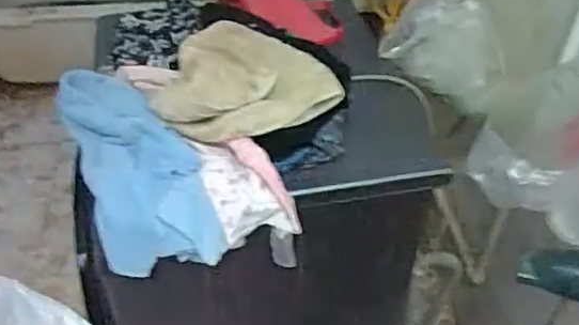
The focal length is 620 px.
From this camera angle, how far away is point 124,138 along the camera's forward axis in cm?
93.7

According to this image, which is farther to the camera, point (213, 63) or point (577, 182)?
point (213, 63)

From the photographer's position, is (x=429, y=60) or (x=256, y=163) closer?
(x=256, y=163)

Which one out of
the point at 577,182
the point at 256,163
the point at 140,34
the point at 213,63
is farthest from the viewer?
the point at 140,34

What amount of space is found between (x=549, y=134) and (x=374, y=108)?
0.333 meters

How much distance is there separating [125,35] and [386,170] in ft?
1.818

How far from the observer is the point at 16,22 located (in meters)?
2.178

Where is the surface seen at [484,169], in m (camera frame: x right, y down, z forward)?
(0.260, 0.009, 0.830)

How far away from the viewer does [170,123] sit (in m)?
0.934

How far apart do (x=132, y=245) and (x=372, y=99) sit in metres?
0.511

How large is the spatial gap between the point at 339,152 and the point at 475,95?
40.2cm

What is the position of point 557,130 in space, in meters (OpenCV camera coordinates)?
(0.366, -0.043, 0.853)

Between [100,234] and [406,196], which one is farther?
[406,196]

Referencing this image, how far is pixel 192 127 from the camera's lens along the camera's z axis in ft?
3.059

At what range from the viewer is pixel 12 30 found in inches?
85.87

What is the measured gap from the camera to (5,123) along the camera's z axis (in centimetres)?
228.1

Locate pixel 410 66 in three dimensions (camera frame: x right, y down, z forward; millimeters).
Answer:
(234, -184, 1199)

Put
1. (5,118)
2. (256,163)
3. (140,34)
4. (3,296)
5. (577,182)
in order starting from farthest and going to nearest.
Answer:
(5,118) → (140,34) → (256,163) → (577,182) → (3,296)

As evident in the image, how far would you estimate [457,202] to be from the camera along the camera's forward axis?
1.430 metres

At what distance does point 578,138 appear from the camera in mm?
827

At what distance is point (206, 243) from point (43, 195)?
159.9 cm

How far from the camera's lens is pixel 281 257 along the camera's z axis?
3.011ft

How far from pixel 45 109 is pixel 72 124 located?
55.38 inches
